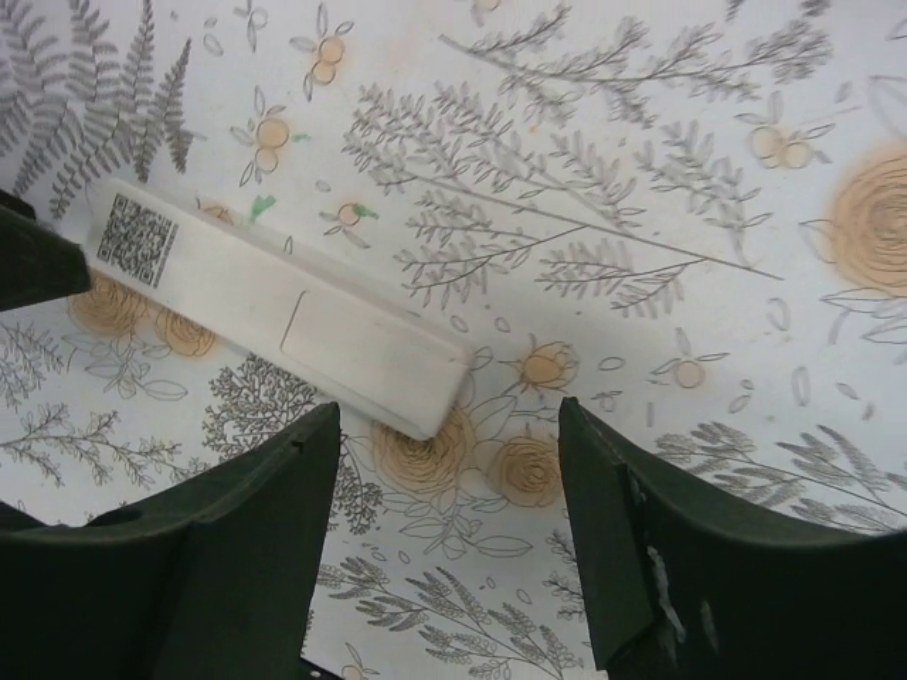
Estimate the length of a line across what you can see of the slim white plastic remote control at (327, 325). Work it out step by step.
Actual size ~ 14.8 cm
Edge pixels: (100, 203), (456, 395)
Size in the image = sqrt((456 - 100)**2 + (395 - 203)**2) = 404 px
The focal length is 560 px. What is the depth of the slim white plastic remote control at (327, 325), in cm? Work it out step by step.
Distance from the camera = focal length * actual size / size in the image = 560 * 14.8 / 404 = 20.5 cm
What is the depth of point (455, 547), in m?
0.211
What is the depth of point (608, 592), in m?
0.103
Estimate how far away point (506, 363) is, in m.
0.199
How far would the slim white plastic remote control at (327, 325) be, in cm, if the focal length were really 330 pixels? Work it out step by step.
Distance from the camera = focal length * actual size / size in the image = 330 * 14.8 / 404 = 12.1 cm
